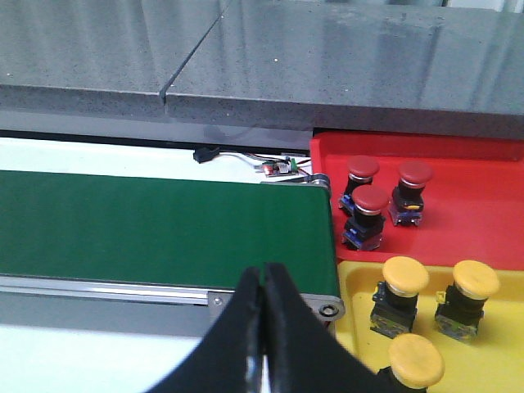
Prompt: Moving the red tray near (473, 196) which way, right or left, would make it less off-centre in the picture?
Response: left

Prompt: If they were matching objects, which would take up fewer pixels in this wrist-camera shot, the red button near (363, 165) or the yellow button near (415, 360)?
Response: the red button

